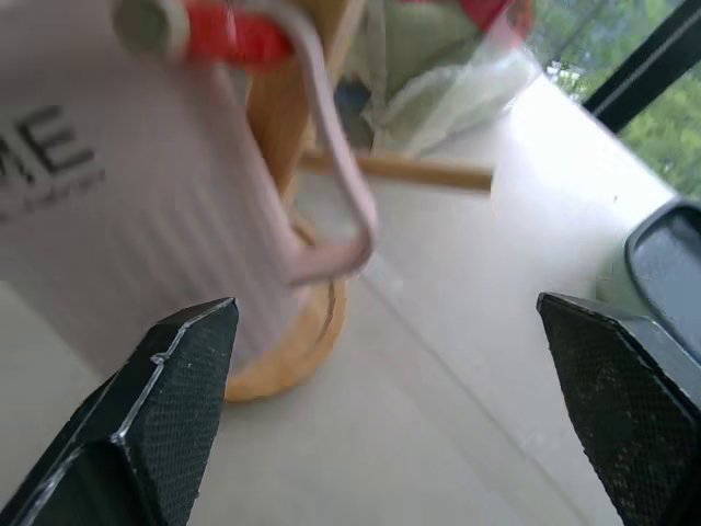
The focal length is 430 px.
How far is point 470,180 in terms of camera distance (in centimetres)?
14.9

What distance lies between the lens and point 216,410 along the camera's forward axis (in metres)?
0.087

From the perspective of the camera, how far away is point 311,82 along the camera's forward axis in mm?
111

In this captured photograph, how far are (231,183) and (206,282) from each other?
2.9 cm

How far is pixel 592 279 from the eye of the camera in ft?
1.168

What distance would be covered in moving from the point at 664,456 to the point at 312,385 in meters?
0.197

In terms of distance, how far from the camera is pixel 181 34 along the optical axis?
0.245 feet

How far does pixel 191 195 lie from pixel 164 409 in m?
0.058

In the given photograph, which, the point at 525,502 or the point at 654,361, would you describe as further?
the point at 525,502

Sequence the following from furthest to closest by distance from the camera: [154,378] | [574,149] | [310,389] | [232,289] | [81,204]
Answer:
[574,149] > [310,389] > [232,289] > [81,204] > [154,378]

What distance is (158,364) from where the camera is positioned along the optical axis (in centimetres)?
6.6

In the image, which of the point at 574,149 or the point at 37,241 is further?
the point at 574,149

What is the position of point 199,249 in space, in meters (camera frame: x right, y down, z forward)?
(-0.038, -0.004, 0.115)

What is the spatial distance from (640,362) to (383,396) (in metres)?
0.199

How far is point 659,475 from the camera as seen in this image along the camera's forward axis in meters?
0.062

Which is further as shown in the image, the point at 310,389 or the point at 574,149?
the point at 574,149

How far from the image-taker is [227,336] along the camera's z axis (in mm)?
94

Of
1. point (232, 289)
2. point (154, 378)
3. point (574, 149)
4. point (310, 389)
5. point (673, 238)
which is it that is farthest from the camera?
point (574, 149)

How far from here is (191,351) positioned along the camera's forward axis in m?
0.076

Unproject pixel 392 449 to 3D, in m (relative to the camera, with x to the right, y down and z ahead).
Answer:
(0.027, 0.104, 0.239)

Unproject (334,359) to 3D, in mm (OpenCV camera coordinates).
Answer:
(-6, 57, 253)

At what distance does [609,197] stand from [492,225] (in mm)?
172
